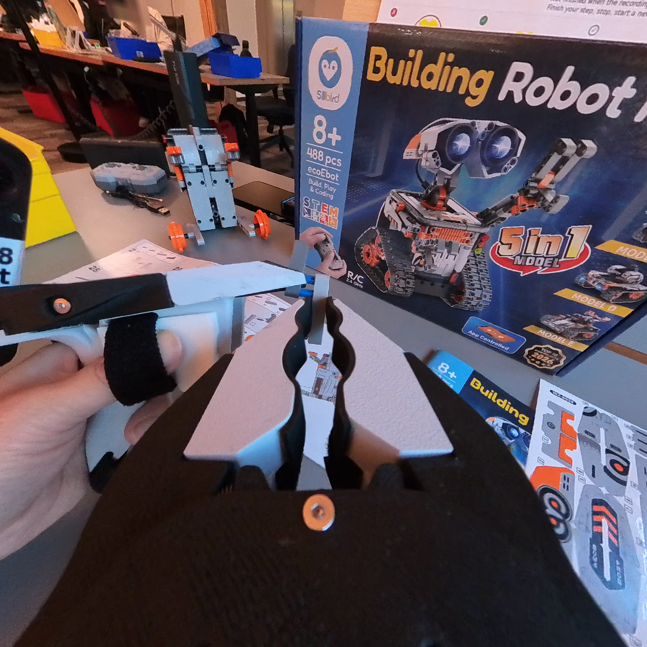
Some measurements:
The distance of the blue booklet at <489, 405> from the grey-and-orange partly built brick model at <206, 189> is about 41.3 cm.
Between the blue booklet at <489, 405> and the grey-and-orange partly built brick model at <206, 189>, the object deeper in the scene is the grey-and-orange partly built brick model.
The camera is separated from the white sticker sheet at <595, 490> by 19.7 cm.
Of the point at <433, 302> and the point at <79, 205>, the lower depth value goes to the point at <433, 302>.
The image puts the point at <133, 419> at a depth of 14.0 cm.
